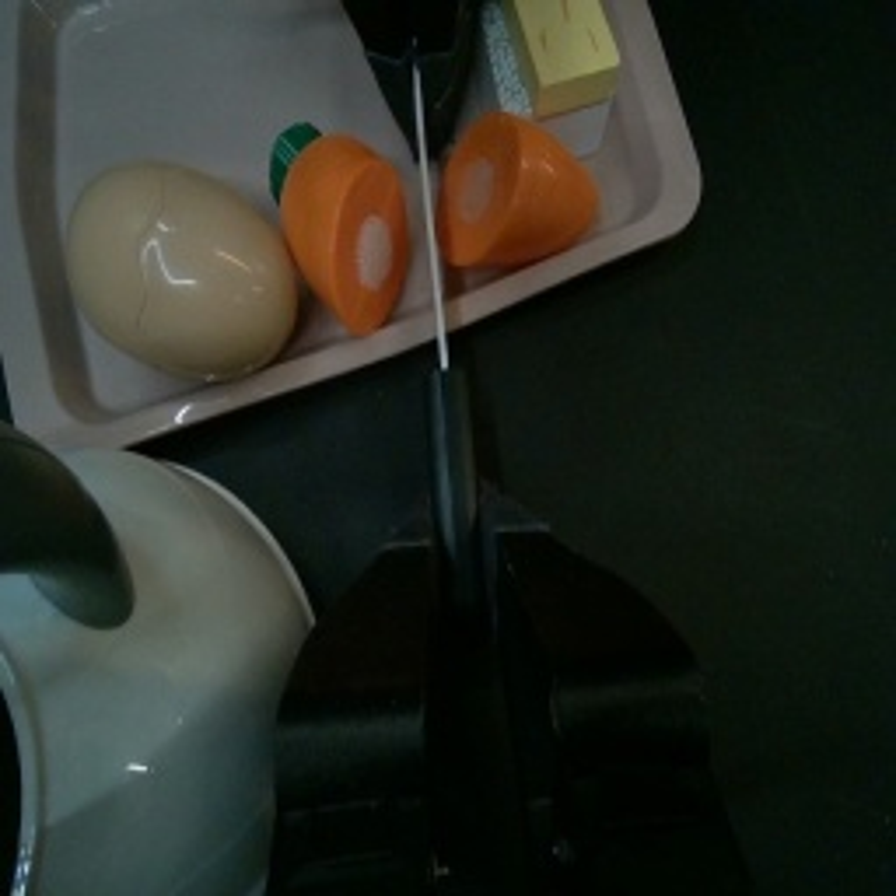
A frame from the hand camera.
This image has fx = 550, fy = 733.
The span of the egg at 187,271 from edge to edge is 60 mm.
The pale pink cutting board at 106,89 has a depth from the camera of 197 mm.
The pale pink cutting board at 106,89 lies at a distance from the egg at 187,271 of about 98 mm.
